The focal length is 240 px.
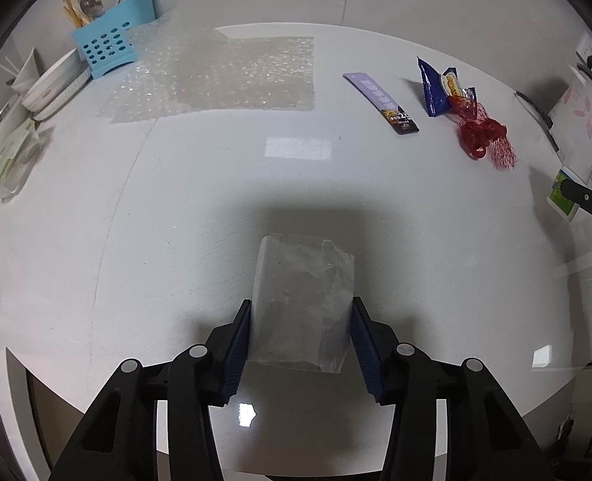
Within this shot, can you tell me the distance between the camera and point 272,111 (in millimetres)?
189

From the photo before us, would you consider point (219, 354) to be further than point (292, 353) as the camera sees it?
No

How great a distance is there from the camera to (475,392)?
46 mm

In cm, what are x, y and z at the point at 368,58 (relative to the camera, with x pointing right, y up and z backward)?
(9.3, 24.2, -24.1)

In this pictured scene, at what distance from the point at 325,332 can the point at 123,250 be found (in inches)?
5.74

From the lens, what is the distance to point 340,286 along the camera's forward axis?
119 mm

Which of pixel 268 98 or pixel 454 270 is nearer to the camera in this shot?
pixel 454 270

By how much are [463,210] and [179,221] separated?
0.213 meters

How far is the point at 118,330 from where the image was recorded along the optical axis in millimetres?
120

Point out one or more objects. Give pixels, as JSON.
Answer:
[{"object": "clear wrapper", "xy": [303, 300]}]

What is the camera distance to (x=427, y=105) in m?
0.195

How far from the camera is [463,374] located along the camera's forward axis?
0.056 metres

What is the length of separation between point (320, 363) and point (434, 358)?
7.7 centimetres

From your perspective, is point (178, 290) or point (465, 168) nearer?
point (178, 290)

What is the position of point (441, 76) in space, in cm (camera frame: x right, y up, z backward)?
(15.0, 17.2, -17.3)

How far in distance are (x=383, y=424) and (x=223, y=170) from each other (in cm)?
19.9

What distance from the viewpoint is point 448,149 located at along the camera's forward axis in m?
0.182

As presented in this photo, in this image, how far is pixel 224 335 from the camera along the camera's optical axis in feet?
0.286
